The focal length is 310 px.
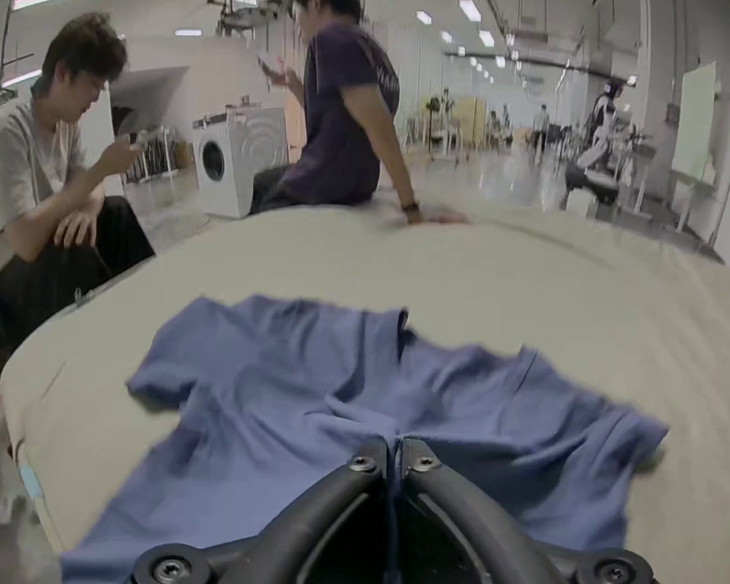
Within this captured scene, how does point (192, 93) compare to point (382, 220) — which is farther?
point (192, 93)

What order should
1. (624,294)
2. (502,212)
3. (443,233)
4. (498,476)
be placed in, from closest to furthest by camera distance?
(498,476), (624,294), (443,233), (502,212)

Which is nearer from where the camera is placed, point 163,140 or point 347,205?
point 347,205

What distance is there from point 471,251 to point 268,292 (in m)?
0.380

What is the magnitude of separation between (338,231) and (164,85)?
6.954 meters

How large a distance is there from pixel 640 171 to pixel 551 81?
328.5 cm

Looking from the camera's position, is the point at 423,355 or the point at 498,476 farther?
the point at 423,355

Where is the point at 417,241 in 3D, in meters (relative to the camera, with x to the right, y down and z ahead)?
(0.107, -0.105, 0.632)

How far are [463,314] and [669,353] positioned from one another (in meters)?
0.318

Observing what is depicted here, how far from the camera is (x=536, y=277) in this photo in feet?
1.593

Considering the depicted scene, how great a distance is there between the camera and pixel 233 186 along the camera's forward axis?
2.116m

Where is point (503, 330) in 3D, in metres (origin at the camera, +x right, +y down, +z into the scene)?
(0.175, 0.048, 0.369)

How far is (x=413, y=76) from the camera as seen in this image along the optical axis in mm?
5960

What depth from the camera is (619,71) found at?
3.739m

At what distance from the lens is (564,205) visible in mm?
2798

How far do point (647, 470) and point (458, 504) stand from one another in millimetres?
271

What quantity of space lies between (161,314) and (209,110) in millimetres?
6925

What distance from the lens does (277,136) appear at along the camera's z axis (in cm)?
227.1

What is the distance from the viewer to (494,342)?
351 mm

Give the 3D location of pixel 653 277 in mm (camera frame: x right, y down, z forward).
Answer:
(612, -39, 478)

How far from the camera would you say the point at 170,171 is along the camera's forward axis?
17.609ft

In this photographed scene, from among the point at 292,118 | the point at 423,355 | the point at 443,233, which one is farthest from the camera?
the point at 292,118

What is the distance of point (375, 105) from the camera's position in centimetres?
63.3
